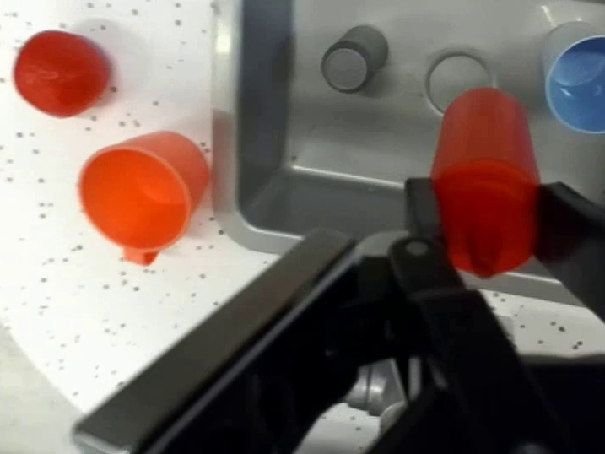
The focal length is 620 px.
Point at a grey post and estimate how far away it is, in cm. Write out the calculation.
Pixel: (358, 56)
Edges: (337, 41), (372, 76)
Apparent size = √((372 - 337)² + (76 - 41)²) = 49 px
Actual size ≈ 2.5 cm
Depth = focal length × actual size / apparent size = 620 × 2.5 / 49 = 31.6 cm
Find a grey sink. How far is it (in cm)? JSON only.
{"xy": [228, 100], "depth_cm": 32.3}
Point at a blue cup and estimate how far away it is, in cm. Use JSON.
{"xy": [599, 83], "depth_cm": 30.6}
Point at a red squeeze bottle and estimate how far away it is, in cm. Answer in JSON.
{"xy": [485, 149], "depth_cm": 17.2}
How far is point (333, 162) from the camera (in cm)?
40.3
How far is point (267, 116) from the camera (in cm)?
36.2
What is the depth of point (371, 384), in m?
0.394
